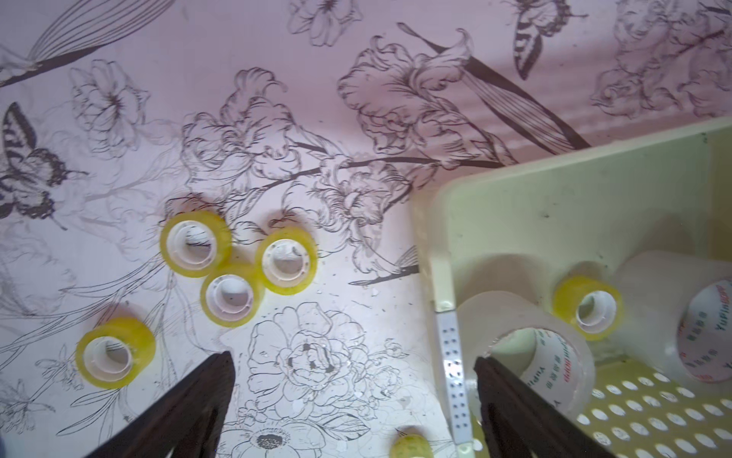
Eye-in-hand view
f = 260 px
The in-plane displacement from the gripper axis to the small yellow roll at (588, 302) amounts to 0.209 m to the right and 0.073 m down.
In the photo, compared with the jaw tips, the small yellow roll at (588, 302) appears higher.
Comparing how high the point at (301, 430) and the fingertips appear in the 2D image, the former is lower.
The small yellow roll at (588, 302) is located 0.248 m from the end effector's fingertips.
